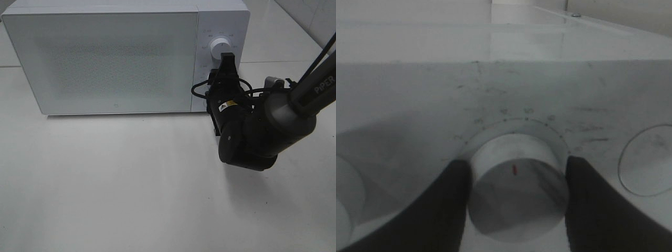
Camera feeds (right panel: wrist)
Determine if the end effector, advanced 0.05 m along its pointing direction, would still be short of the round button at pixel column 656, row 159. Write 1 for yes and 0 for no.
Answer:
0
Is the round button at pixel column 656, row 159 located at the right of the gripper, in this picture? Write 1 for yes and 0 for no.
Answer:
1
